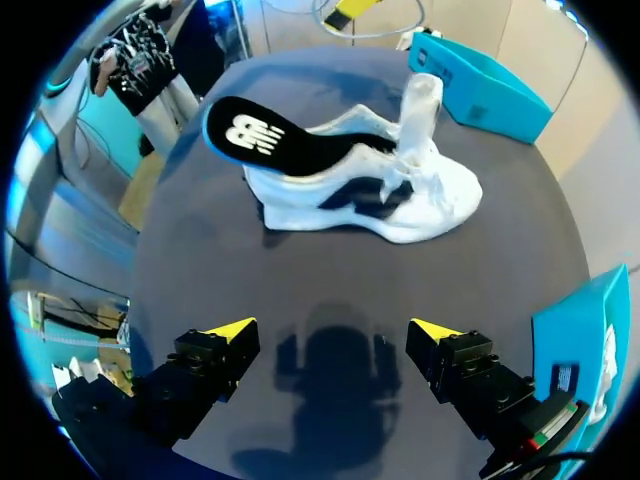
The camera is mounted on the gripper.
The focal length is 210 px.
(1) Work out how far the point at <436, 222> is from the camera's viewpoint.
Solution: The camera is 22.0 centimetres from the point at <436, 222>.
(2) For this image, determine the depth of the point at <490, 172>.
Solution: Approximately 29.2 centimetres.
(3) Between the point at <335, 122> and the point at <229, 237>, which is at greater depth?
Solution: The point at <229, 237> is further.
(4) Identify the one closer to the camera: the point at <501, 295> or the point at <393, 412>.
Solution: The point at <393, 412> is closest.
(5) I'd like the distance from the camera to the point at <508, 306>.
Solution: The depth is 20.9 centimetres.
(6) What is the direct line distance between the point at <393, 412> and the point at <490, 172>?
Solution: About 40.8 centimetres, straight-line.
